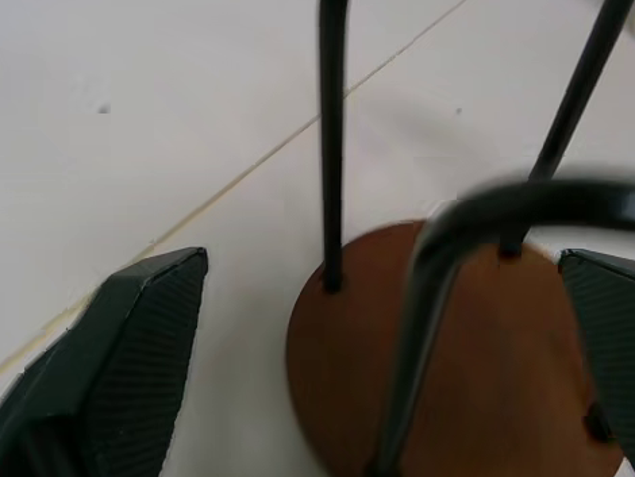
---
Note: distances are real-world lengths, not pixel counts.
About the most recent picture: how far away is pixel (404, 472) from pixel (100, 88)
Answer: 23.4 cm.
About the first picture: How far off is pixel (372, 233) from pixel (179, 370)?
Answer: 12.1 cm.
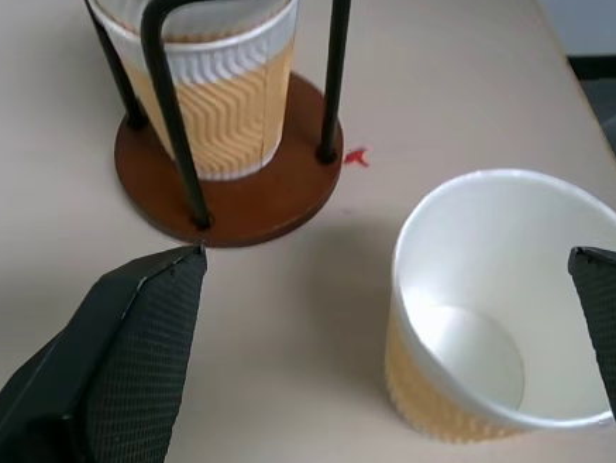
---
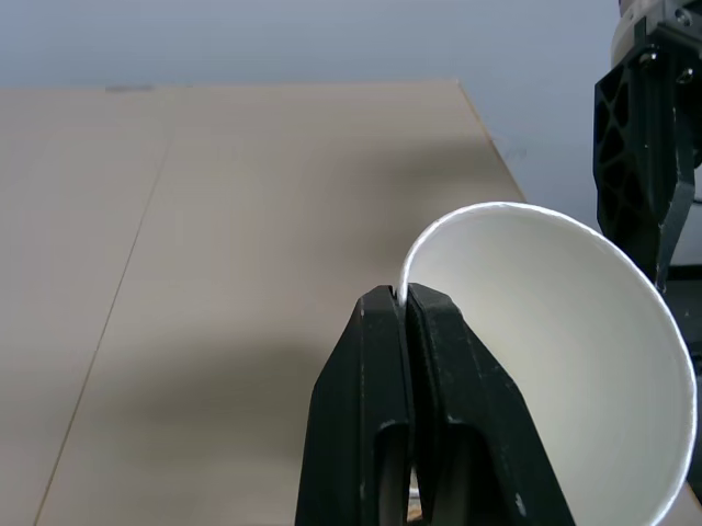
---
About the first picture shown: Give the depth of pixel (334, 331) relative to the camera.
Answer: 17.1 cm.
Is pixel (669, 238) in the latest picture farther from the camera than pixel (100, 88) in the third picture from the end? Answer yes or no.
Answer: No.
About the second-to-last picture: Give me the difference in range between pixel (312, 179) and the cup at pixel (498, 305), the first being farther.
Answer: 3.8 cm.
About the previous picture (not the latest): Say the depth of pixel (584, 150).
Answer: 27.8 cm.
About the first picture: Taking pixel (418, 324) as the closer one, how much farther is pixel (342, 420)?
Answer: 7.3 cm.
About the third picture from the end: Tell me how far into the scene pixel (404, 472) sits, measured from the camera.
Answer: 14.4 cm.
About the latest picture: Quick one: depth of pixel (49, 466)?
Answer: 27.2 cm.
